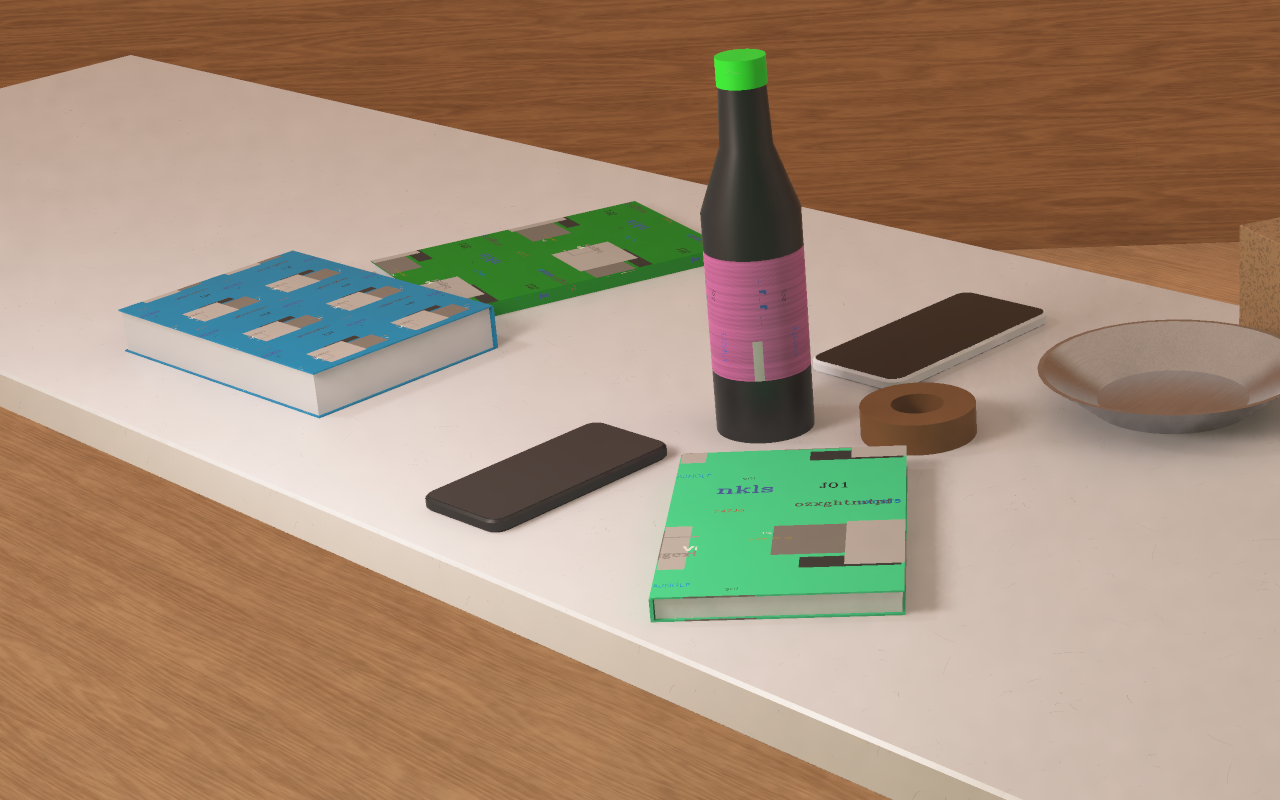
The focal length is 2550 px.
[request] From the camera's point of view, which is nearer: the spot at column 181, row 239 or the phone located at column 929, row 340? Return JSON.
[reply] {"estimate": "phone located at column 929, row 340"}
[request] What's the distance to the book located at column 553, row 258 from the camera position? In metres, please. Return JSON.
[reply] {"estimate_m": 1.87}
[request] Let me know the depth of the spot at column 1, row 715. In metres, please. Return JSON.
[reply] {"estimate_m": 3.05}
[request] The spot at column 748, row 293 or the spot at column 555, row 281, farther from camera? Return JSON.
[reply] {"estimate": "spot at column 555, row 281"}
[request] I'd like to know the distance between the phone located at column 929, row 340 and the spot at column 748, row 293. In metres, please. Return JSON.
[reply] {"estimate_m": 0.20}
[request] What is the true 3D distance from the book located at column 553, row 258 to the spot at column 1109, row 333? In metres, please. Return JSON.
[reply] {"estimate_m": 0.45}
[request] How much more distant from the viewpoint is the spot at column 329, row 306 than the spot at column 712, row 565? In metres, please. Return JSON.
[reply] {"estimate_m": 0.40}
